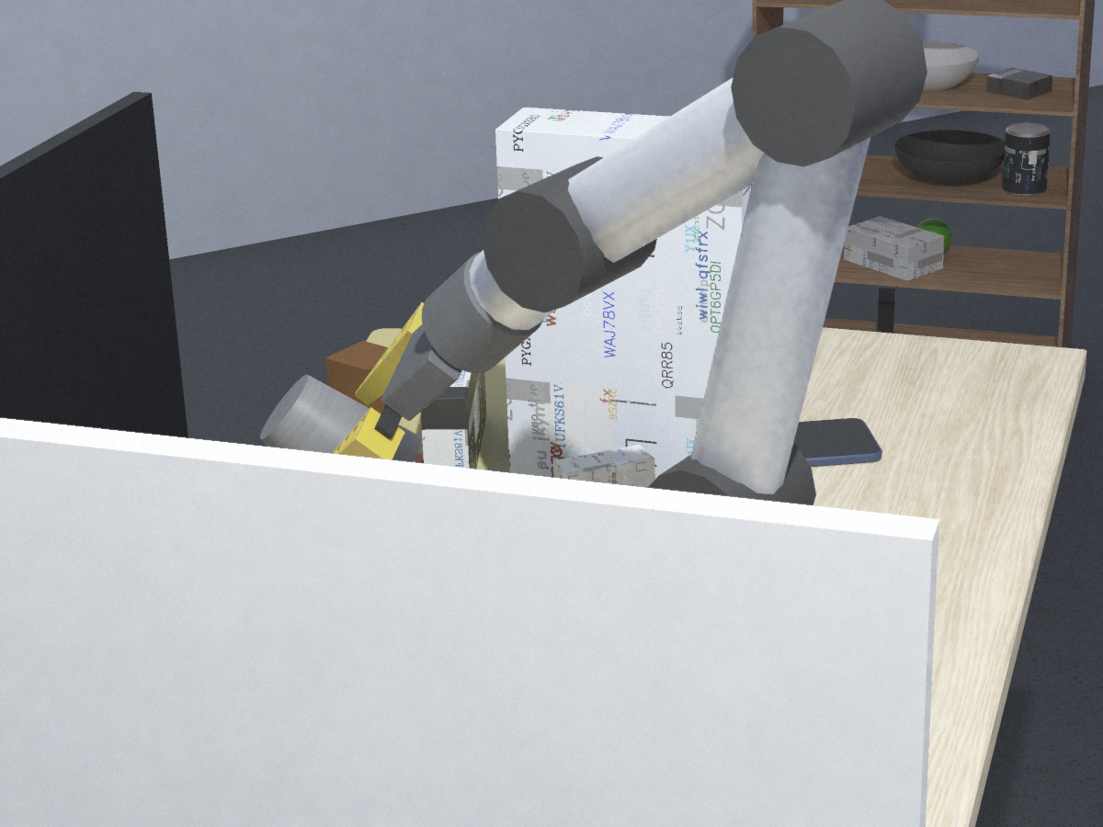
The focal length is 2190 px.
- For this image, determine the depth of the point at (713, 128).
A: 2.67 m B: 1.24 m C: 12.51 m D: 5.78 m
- B: 1.24 m
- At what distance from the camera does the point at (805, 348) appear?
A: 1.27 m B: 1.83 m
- A: 1.27 m
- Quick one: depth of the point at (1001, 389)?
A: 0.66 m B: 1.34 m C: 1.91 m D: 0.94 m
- C: 1.91 m
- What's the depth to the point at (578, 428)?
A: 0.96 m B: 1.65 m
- B: 1.65 m
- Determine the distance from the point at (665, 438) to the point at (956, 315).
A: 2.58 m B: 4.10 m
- A: 2.58 m
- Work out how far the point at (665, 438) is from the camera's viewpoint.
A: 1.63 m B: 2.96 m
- A: 1.63 m
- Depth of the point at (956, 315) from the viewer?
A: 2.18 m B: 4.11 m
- B: 4.11 m
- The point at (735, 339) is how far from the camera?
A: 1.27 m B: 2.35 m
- A: 1.27 m
